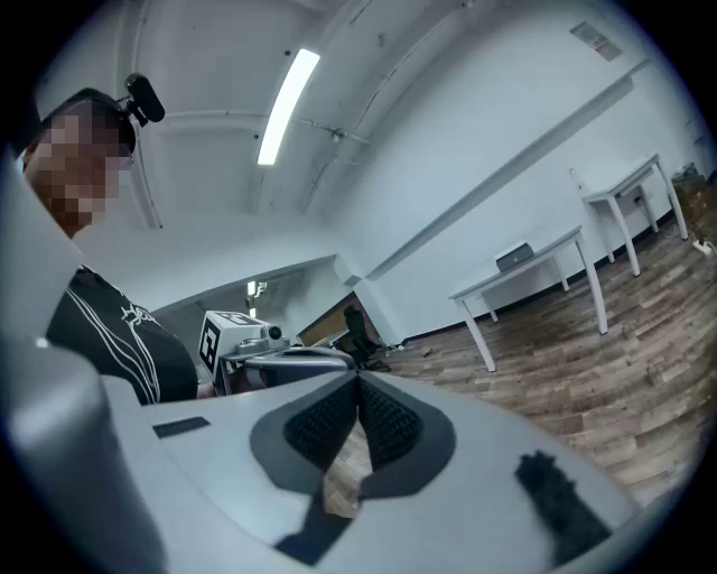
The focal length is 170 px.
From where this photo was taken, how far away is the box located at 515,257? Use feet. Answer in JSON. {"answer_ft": 2.5}
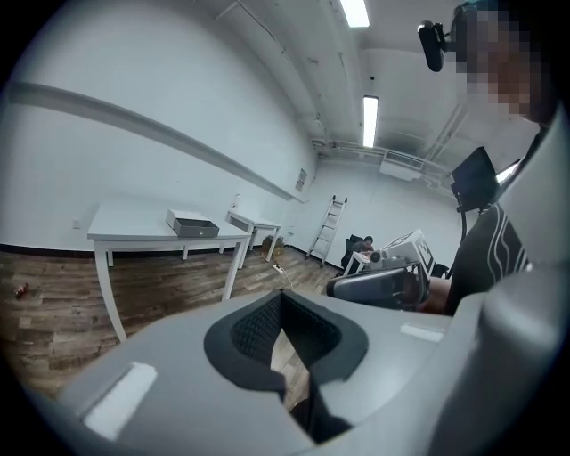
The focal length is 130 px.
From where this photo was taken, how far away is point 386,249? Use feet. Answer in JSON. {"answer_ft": 0.6}
